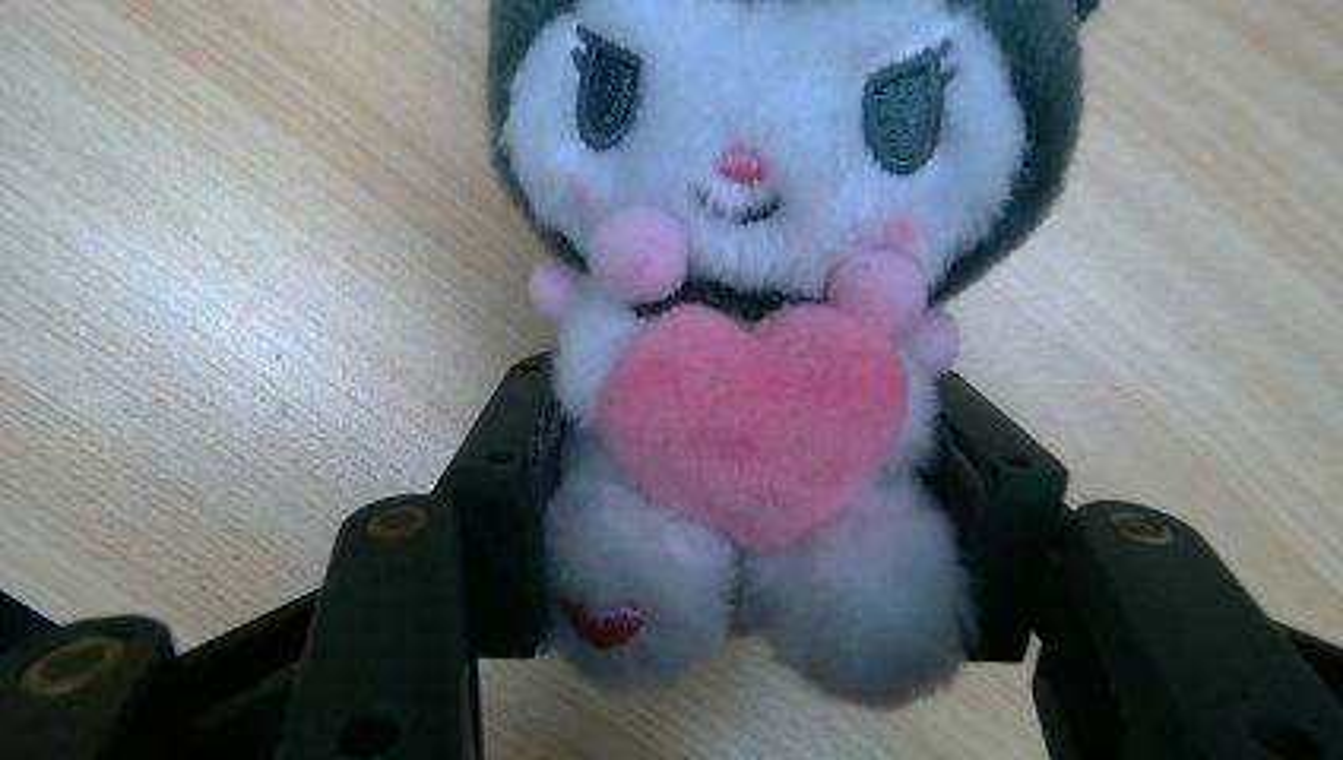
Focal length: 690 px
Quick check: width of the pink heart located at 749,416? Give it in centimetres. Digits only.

2.4

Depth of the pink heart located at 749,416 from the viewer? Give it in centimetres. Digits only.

5.9

